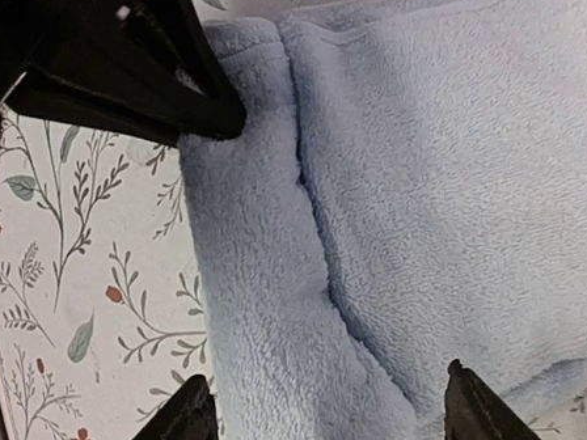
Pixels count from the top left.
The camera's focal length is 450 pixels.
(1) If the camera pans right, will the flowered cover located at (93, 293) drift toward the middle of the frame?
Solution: No.
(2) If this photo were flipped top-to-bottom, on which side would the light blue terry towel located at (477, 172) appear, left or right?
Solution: Right.
